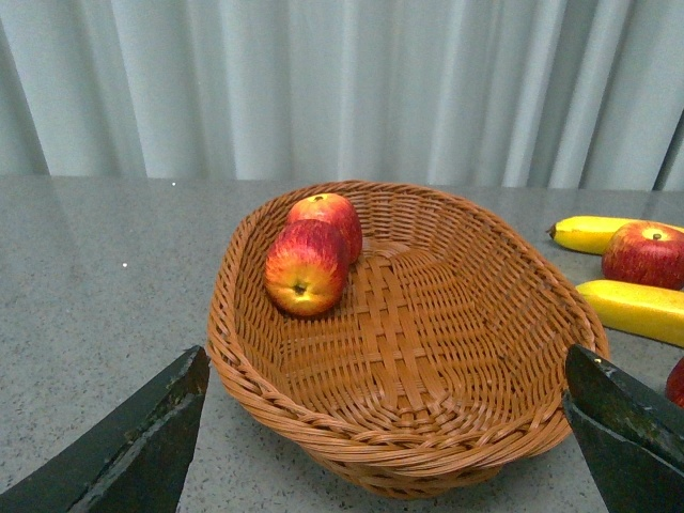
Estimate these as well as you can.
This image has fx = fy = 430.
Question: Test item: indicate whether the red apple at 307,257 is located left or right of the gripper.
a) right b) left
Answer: b)

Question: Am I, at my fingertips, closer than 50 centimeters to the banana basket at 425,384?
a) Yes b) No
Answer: a)

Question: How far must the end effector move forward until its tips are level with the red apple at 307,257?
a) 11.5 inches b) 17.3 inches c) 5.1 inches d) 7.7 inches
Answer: d)

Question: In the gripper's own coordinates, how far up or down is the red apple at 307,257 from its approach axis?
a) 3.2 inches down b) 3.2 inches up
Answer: a)

